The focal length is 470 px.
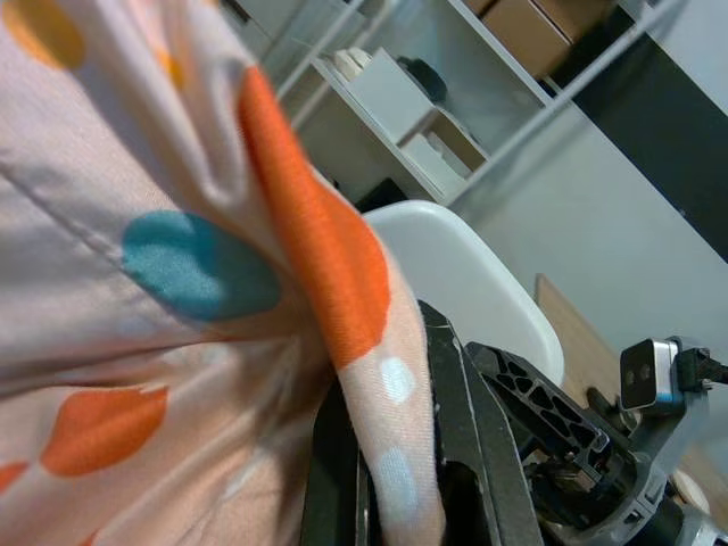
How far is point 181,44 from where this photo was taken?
0.229 ft

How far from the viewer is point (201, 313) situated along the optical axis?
8.6cm

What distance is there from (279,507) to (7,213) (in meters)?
0.07

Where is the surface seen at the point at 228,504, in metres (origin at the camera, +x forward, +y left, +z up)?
(0.086, 0.026, -0.044)

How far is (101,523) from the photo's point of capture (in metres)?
0.08

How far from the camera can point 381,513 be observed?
0.06 m

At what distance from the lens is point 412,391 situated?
6.6cm

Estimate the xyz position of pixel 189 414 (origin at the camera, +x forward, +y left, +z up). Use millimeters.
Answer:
(88, 34, -28)

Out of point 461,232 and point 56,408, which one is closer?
point 56,408

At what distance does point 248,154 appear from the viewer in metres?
0.07

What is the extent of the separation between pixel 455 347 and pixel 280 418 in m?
0.04

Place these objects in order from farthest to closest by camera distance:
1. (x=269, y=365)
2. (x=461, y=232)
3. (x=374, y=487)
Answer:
(x=461, y=232), (x=269, y=365), (x=374, y=487)

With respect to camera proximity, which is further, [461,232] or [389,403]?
[461,232]

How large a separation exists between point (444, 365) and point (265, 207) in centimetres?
3.9

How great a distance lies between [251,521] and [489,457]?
4.8 centimetres

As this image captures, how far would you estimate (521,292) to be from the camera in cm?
56.8

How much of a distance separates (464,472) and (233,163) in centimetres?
5.6

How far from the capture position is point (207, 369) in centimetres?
8.8

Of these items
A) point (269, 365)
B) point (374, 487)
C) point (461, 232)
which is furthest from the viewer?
point (461, 232)

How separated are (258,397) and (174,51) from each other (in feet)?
0.21

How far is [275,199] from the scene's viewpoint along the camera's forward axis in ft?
0.23

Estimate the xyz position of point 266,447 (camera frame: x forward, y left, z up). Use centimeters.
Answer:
(9.0, 2.0, -3.5)
